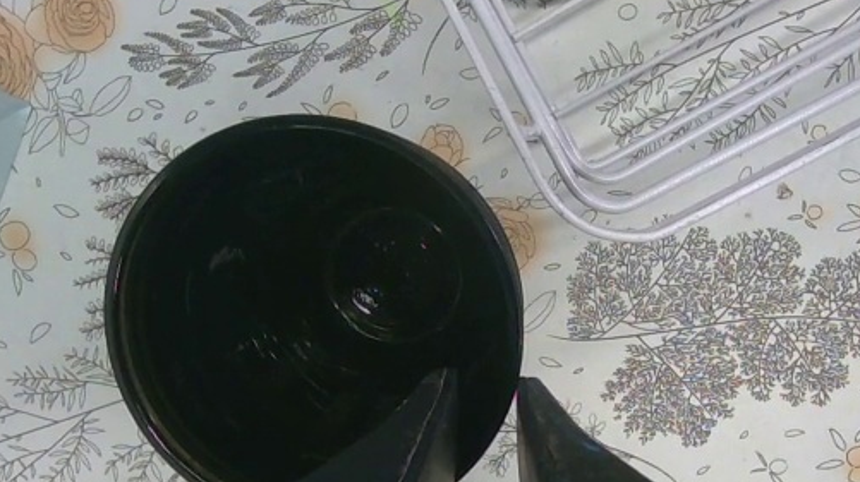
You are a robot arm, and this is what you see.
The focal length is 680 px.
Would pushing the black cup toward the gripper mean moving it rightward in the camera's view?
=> yes
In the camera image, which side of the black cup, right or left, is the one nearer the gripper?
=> right
